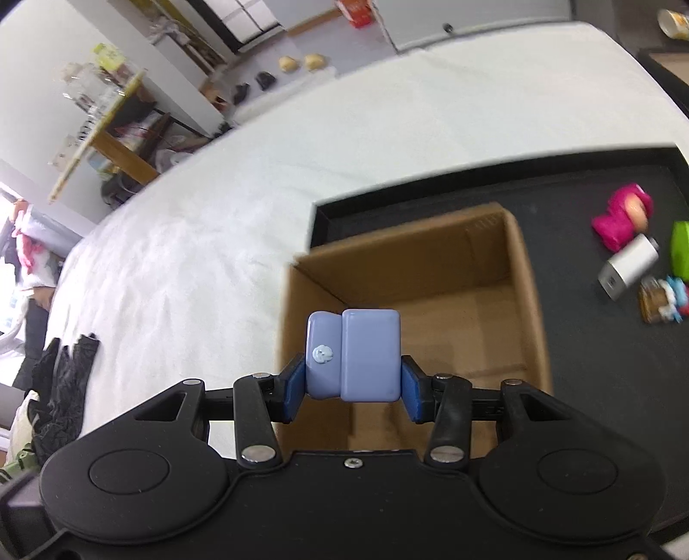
**Estimate the camera's range to the black tray at (x=603, y=344).**
About 177 millimeters.

**Checking: how far is the white charger at (x=628, y=271) from my camera right now?**
Looks like 159 millimeters.

**How far is it from the periwinkle-blue block at (x=353, y=355) over to pixel (x=152, y=511)?**
91 millimeters or so.

**Estimate the extra distance from the camera to pixel (x=524, y=242) compared with the periwinkle-blue block at (x=353, y=355).**
That's about 113 millimeters.

